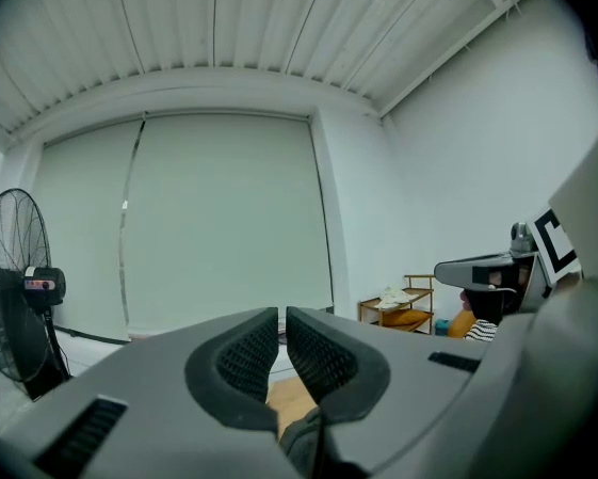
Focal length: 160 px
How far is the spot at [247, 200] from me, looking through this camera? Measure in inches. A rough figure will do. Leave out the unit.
59

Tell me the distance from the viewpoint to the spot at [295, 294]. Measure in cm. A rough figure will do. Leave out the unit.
159

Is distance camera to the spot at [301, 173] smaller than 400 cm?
Yep.

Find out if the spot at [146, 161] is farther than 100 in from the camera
Nope.

